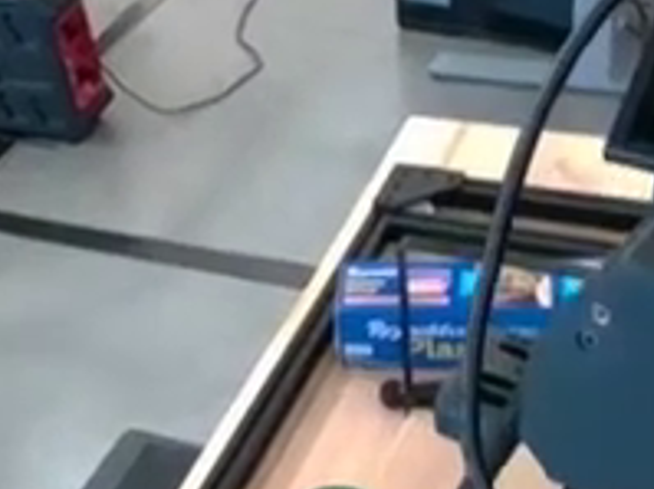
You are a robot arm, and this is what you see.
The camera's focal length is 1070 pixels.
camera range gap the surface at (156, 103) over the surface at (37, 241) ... 1.4 feet
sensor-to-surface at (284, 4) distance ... 10.2 feet
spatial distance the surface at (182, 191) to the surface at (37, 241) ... 1.1 feet
